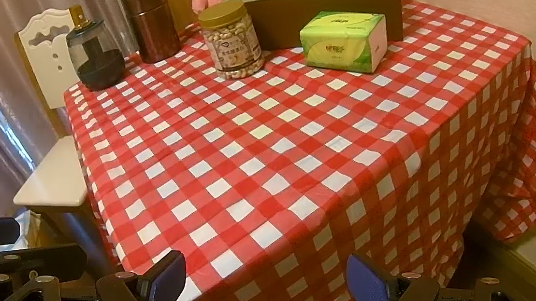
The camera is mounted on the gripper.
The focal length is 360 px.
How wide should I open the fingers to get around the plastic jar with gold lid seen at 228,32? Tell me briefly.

About 9.3 cm.

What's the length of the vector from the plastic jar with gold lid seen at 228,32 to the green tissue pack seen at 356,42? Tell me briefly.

Looks like 23.2 cm.

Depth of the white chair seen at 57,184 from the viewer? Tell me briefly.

It's about 115.6 cm away.

